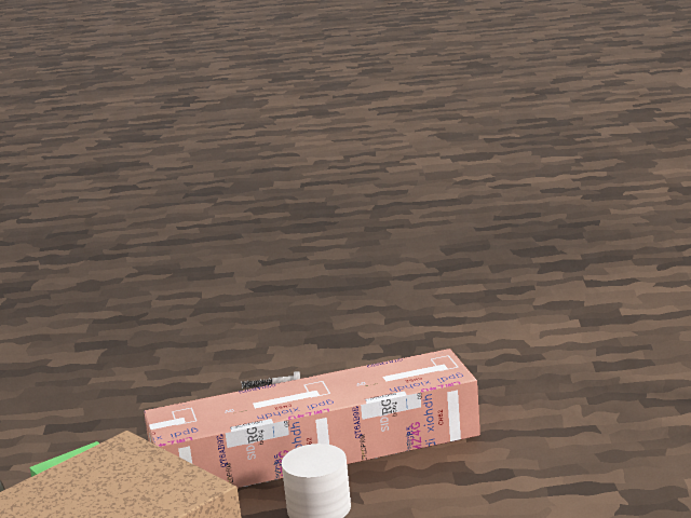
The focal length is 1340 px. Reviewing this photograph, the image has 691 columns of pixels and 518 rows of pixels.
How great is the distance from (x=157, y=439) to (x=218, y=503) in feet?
0.397

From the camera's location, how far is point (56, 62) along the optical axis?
5.939 feet

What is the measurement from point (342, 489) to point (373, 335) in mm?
224

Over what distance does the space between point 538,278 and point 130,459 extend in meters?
0.420

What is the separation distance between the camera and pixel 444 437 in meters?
0.773

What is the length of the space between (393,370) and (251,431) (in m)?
0.098

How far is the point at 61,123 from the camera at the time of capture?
4.955 ft

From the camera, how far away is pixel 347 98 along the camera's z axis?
59.13 inches

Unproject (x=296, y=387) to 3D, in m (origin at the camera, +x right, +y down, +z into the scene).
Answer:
(-0.028, 0.075, 0.774)

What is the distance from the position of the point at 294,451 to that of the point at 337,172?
570 millimetres

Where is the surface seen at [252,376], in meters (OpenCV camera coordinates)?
(-0.061, 0.077, 0.877)

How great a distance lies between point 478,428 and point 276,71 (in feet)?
3.105

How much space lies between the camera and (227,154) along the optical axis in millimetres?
1342

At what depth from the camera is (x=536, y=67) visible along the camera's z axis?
155.8 centimetres

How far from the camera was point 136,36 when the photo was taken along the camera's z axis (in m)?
1.923

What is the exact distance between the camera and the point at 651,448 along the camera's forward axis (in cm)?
75.0

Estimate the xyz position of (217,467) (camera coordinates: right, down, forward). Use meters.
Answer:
(-0.071, 0.116, 0.739)

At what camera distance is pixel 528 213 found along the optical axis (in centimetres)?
111.4
